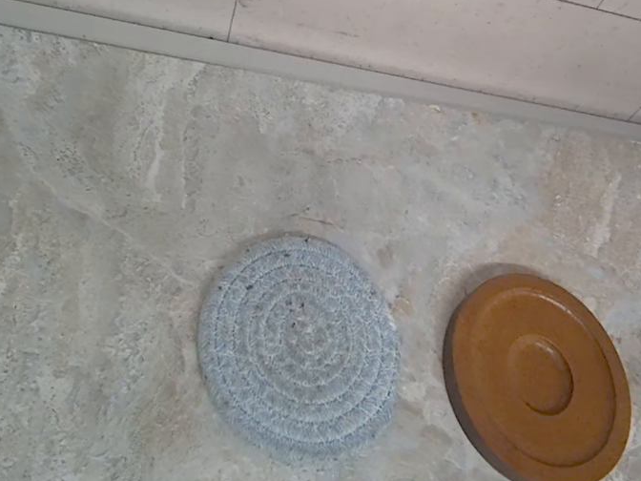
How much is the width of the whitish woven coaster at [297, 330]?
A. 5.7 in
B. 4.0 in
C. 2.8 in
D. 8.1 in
B

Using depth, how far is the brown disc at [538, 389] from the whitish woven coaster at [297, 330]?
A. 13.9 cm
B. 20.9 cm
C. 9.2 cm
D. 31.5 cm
A

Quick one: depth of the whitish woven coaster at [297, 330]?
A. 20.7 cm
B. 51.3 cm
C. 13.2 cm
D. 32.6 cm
D

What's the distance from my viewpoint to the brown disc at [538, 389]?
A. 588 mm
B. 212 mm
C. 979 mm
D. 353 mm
D

